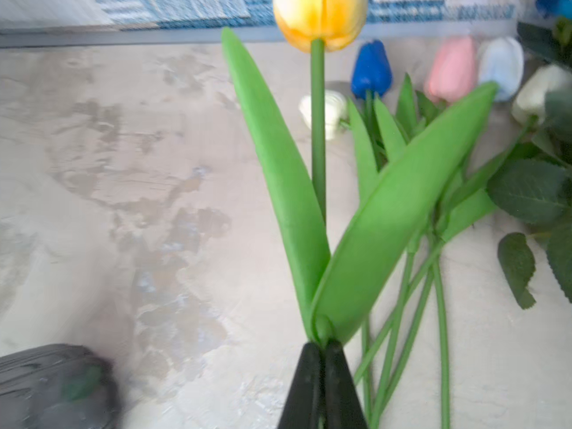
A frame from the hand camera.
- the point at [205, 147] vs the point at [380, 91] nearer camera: the point at [380, 91]
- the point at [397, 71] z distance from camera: 25 cm
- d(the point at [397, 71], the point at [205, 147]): 19 cm
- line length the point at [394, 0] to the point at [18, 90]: 48 cm
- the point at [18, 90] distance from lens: 42 cm
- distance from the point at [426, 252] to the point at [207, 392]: 19 cm
